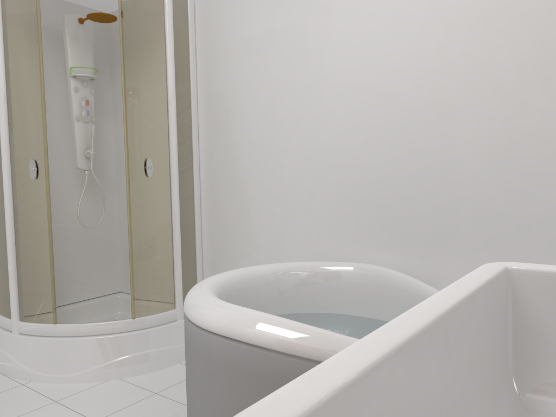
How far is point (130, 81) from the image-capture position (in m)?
2.54

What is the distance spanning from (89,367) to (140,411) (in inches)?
19.4

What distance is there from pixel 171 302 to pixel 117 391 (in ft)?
1.79

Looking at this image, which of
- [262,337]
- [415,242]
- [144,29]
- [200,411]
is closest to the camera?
[262,337]

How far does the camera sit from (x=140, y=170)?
8.50ft

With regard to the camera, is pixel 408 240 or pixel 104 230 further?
pixel 104 230

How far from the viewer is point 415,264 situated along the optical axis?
2161 mm

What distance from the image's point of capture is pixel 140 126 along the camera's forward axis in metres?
2.58

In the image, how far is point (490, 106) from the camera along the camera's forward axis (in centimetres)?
193

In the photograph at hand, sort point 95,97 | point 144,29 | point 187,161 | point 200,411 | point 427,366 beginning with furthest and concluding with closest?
point 95,97
point 187,161
point 144,29
point 200,411
point 427,366

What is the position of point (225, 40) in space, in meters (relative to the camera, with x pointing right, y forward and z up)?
(-0.30, 2.76, 0.96)

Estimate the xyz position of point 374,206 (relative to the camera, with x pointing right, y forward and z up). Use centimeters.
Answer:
(45, 226, 1)

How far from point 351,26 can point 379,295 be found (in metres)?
1.25

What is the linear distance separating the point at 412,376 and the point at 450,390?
117mm

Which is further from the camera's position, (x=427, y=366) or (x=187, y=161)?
(x=187, y=161)

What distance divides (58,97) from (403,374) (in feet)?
10.6

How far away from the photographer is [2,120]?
252 centimetres

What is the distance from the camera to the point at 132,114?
2.55m

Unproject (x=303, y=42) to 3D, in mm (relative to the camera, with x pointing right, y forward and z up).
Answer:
(131, 2438, 840)

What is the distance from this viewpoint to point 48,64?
305 centimetres

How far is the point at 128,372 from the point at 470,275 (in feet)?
7.68

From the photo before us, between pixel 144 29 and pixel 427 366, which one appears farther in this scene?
pixel 144 29

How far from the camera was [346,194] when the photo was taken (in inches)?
92.5
